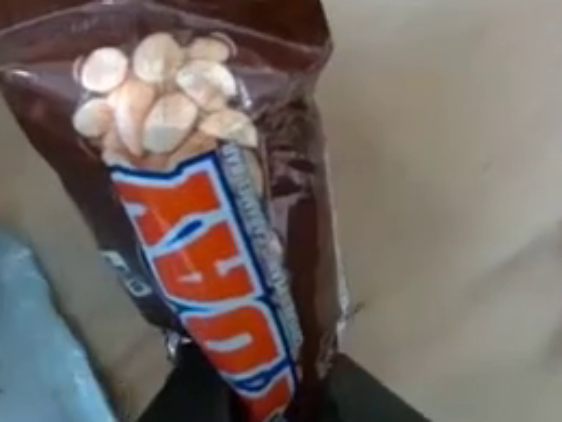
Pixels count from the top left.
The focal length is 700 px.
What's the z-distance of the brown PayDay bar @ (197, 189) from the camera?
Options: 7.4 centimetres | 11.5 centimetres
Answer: 7.4 centimetres
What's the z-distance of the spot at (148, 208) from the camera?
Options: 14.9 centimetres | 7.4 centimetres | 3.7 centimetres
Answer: 7.4 centimetres
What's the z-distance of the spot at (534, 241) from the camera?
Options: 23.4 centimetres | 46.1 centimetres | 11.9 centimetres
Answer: 11.9 centimetres
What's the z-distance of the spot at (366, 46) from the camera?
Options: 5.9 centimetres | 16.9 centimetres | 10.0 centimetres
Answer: 10.0 centimetres
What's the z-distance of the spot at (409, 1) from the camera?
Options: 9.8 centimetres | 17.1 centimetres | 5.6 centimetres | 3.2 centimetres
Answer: 9.8 centimetres
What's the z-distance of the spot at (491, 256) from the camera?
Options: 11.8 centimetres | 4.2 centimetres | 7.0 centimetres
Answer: 11.8 centimetres
